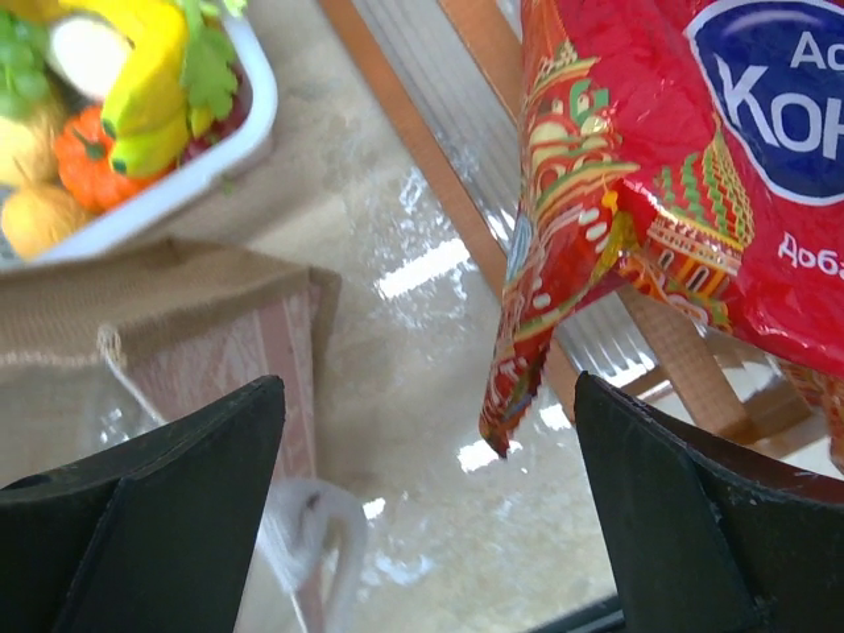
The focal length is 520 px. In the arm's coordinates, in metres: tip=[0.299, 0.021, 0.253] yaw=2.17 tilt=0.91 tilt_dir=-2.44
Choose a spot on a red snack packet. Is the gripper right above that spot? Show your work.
Red snack packet: pixel (633, 172)
Where the gripper would land: (473, 358)
Error right in the image ≈ 0.047 m
Error up in the image ≈ 0.048 m
Image right, in the arm's axes = (cos(yaw), sin(yaw)) = (cos(2.17), sin(2.17)) = (-0.564, 0.826)
Image up, in the arm's axes = (-sin(yaw), cos(yaw)) = (-0.826, -0.564)
Move = error right · image right + error up · image up = 0.047 · (-0.564, 0.826) + 0.048 · (-0.826, -0.564) = (-0.066, 0.012) m
Target = tip + move = (0.299, 0.021) + (-0.066, 0.012) = (0.233, 0.033) m
Length of the move = √((-0.066)² + 0.012²) = 0.067 m
Lined up (within 0.02 m)? 0.067 ≥ 0.02, so no
